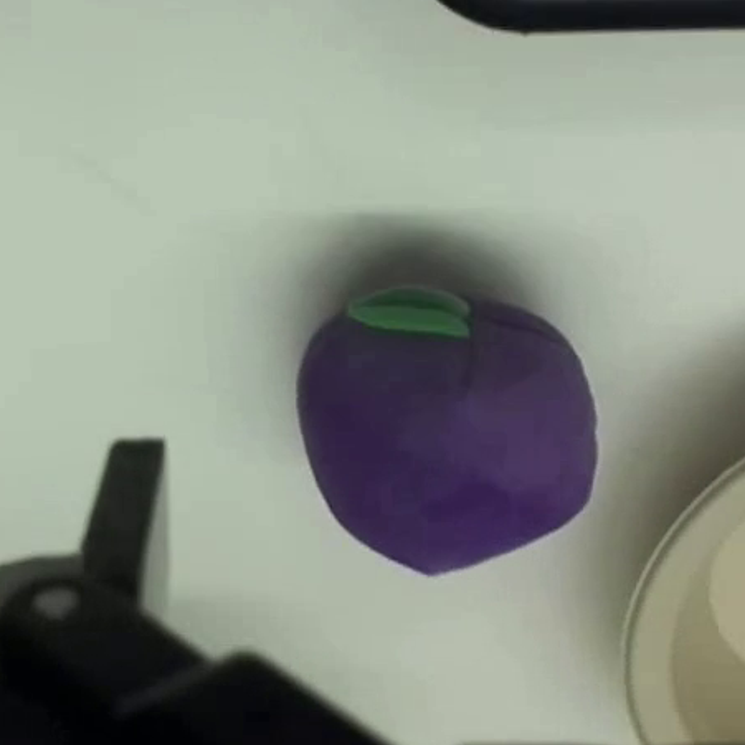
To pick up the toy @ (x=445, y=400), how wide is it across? 7cm.
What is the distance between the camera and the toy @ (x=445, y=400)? 28cm.
